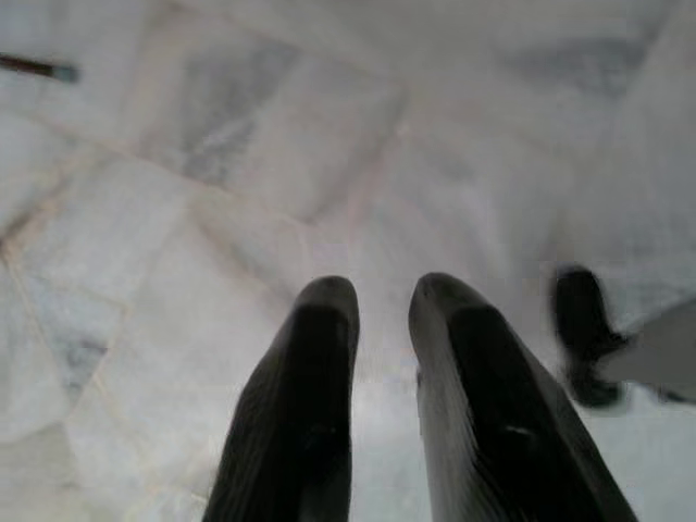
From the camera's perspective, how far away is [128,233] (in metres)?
0.725

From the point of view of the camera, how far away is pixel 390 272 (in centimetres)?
66.2

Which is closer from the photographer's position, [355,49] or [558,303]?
[558,303]

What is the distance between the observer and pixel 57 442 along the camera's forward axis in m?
0.727

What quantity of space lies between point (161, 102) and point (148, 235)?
23.5 centimetres

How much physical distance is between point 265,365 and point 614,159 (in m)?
0.691

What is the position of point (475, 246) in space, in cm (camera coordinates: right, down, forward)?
(18.1, -2.0, 64.6)

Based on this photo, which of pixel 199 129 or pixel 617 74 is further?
pixel 199 129

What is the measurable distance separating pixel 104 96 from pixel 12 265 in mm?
336

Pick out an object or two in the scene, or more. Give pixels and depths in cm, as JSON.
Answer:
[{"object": "pale tiled floor", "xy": [219, 129], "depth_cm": 71.9}]

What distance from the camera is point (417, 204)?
0.660 m

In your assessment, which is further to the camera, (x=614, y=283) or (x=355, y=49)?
(x=355, y=49)

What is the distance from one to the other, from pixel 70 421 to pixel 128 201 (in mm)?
375

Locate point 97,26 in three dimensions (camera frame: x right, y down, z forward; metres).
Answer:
(-0.469, -0.431, 0.811)

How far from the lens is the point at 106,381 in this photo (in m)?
0.719

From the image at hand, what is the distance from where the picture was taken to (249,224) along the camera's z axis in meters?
0.693

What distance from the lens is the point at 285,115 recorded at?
703 mm

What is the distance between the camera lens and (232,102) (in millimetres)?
727
